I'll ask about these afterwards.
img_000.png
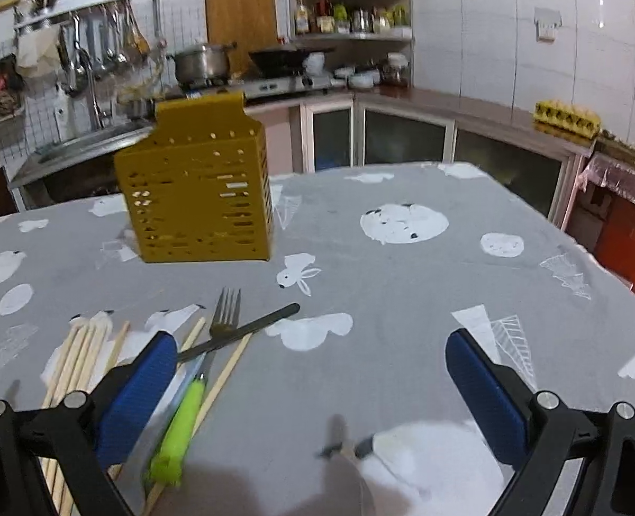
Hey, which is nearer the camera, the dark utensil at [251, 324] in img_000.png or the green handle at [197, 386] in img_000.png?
the green handle
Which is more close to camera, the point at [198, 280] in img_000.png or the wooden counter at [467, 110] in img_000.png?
the point at [198, 280] in img_000.png
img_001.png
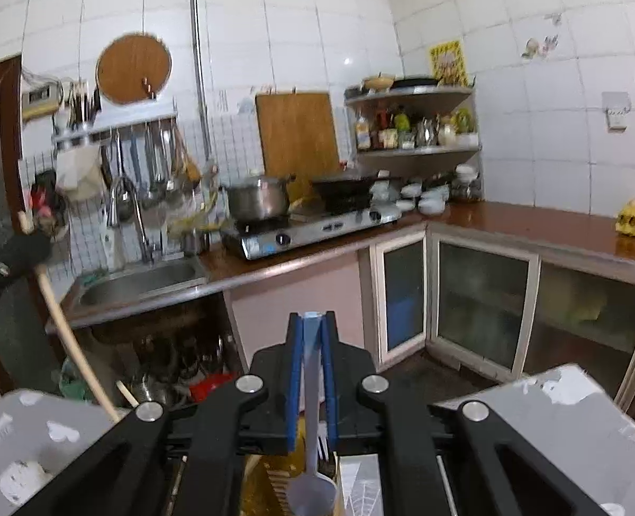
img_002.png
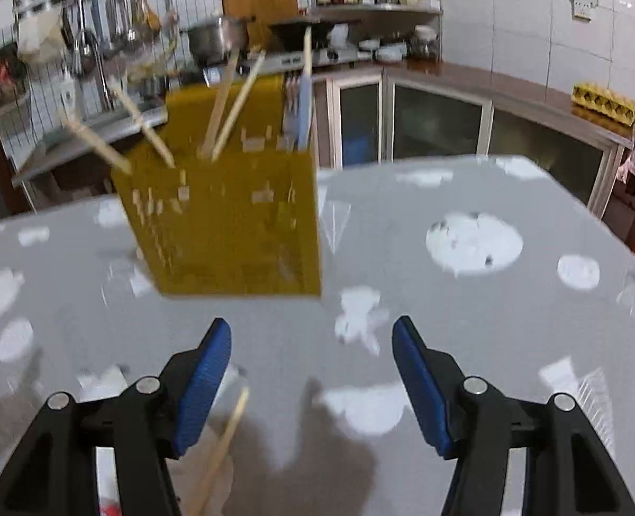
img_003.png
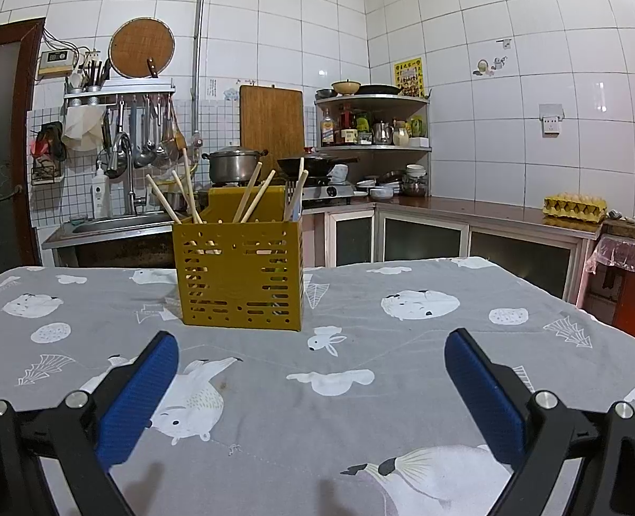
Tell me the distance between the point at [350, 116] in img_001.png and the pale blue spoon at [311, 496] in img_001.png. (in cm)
190.1 centimetres
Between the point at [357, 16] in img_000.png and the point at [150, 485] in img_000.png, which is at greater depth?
the point at [357, 16] in img_000.png
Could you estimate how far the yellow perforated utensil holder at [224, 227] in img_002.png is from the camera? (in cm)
23.6 centimetres
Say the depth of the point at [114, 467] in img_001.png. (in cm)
5.0 centimetres
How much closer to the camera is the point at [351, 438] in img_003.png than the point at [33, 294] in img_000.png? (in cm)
6.9 centimetres
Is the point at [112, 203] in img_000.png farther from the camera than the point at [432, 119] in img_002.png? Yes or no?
no
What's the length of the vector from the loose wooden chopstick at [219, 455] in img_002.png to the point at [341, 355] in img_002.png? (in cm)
11.3 centimetres
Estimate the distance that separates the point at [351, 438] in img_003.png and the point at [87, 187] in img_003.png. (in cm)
170.1 centimetres
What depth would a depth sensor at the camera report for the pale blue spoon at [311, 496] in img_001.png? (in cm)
14.5 centimetres
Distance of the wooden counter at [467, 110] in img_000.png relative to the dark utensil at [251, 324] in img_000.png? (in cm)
127.5 centimetres
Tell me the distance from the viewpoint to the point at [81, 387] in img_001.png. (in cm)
98.8 centimetres
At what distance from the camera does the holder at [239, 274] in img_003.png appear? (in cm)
37.3 centimetres
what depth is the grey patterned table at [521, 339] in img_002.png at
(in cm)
22.2 centimetres
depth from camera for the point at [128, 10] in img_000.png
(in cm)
100.1 centimetres
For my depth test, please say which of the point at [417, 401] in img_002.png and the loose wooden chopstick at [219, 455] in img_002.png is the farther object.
the loose wooden chopstick at [219, 455] in img_002.png
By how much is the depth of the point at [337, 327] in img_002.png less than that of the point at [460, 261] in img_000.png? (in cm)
7.8 centimetres
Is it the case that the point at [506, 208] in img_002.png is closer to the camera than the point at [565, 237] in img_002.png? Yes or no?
no
